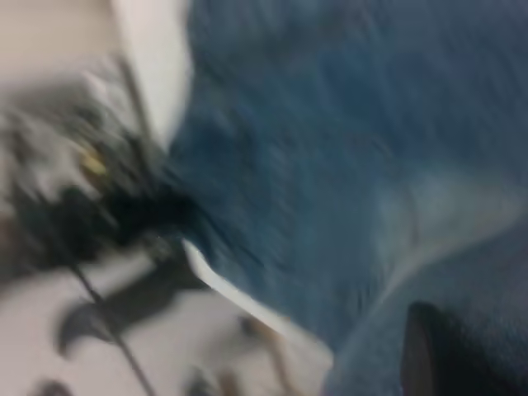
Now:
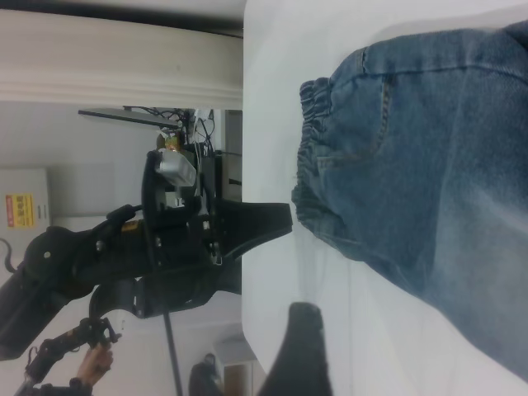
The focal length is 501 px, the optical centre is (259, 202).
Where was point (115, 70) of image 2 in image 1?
out of view
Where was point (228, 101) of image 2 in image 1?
[118, 51]
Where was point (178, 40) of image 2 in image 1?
out of view
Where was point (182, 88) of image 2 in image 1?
[65, 45]
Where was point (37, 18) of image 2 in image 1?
out of view
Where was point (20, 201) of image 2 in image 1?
out of view
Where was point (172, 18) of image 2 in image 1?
out of view
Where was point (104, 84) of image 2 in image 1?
out of view
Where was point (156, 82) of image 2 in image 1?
[35, 43]
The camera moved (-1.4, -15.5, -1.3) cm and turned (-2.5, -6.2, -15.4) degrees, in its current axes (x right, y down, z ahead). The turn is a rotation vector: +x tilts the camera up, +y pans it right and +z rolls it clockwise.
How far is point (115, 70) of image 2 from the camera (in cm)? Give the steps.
Same point in image 1: out of view, so can't triangulate
Depth ≈ 78.4 cm
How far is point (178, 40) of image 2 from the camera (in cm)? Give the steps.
Same point in image 1: out of view, so can't triangulate
Depth ≈ 81.4 cm
